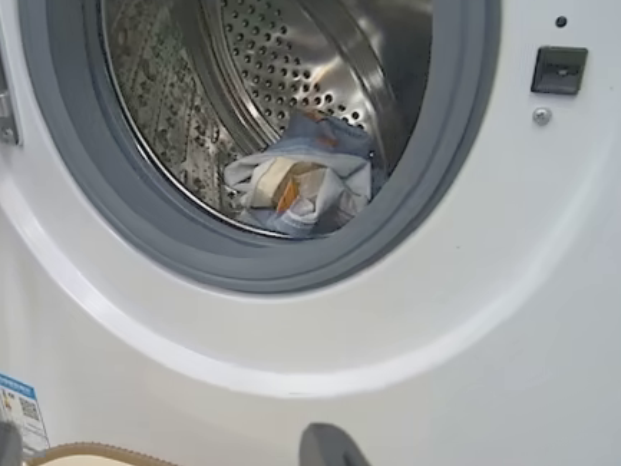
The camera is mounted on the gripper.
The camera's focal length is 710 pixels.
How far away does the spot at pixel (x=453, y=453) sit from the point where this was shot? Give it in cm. 45.9
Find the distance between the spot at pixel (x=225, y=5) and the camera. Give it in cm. 73.7
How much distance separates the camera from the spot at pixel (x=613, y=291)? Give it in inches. 15.0
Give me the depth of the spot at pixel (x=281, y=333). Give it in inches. 20.0
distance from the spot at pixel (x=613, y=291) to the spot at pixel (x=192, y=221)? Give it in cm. 28.9
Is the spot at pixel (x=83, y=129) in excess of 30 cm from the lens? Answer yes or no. yes
